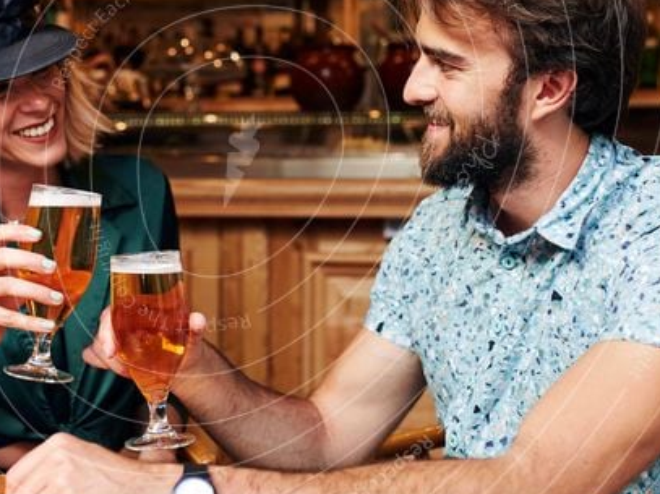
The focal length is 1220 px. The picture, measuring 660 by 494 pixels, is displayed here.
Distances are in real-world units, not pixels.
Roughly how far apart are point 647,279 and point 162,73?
3138 millimetres

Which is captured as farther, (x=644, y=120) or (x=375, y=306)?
(x=644, y=120)

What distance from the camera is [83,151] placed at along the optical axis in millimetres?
1806

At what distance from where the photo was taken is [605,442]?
1.13 m

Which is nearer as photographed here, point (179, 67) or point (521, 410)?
point (521, 410)

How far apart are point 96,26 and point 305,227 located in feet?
6.68

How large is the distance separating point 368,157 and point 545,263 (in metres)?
1.67

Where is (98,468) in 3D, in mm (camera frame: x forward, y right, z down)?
(1054, -201, 193)

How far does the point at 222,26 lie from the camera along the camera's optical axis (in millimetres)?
4768

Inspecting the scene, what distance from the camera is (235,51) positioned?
440 cm

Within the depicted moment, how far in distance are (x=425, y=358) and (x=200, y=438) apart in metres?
0.33

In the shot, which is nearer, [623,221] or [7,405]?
[623,221]

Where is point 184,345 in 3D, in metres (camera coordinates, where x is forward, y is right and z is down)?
(1.18, -0.14, 0.10)

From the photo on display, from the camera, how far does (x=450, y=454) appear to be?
1.44 metres

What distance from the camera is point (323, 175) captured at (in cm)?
308

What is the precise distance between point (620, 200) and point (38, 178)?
0.86m

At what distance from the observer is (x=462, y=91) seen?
1.42m

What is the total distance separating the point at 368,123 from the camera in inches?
129

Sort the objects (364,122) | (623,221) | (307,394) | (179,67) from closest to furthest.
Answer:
(623,221)
(307,394)
(364,122)
(179,67)

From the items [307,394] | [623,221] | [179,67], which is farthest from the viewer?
[179,67]

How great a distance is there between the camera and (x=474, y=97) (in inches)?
55.6

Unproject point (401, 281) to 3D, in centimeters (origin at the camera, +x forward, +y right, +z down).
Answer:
(153, 9, 4)

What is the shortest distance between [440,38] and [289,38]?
9.67 feet
